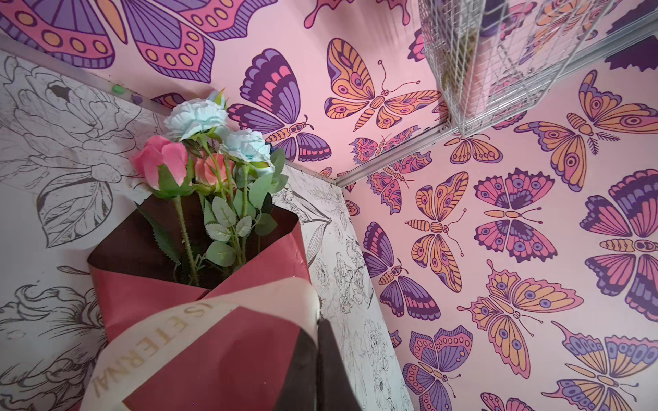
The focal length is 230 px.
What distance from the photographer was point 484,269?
647mm

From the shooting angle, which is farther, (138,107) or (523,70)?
(523,70)

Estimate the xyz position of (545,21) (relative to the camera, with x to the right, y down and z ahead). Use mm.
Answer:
(448, -326, 451)

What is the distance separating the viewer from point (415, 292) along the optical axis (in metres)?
0.727

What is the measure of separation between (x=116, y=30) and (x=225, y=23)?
110 millimetres

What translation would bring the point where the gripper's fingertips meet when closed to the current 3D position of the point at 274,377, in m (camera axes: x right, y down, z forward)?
(-0.034, 0.089, 0.101)

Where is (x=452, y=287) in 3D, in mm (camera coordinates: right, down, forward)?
(403, 240, 680)

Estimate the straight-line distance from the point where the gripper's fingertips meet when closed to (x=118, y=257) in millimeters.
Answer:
211

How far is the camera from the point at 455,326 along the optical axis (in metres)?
0.668

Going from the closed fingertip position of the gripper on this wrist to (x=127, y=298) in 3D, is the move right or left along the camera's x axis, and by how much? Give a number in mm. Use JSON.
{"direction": "left", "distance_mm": 147}

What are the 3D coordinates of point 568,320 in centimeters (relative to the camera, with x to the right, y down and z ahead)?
(61.1, 27.1, 55.9)

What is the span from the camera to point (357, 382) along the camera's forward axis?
1.503 feet

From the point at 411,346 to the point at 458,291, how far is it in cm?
21.6

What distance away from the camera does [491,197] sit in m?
0.655

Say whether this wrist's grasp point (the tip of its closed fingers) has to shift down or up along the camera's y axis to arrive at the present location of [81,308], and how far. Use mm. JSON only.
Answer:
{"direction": "down", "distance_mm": 28}

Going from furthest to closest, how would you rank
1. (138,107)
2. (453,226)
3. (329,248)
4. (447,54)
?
(453,226) → (329,248) → (138,107) → (447,54)

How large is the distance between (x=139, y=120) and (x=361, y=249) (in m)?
0.710

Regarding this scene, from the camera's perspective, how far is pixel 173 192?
0.803 feet

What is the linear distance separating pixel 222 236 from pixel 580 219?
813 mm

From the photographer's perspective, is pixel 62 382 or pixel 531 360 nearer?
pixel 62 382

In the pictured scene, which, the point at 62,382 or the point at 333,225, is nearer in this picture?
the point at 62,382

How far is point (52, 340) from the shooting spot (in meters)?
0.161

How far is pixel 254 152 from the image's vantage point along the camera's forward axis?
0.291 meters

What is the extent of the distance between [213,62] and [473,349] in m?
0.870

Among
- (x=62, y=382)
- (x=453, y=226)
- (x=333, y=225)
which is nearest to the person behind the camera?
(x=62, y=382)

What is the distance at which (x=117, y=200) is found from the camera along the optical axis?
0.744 feet

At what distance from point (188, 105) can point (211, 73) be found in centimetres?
8.4
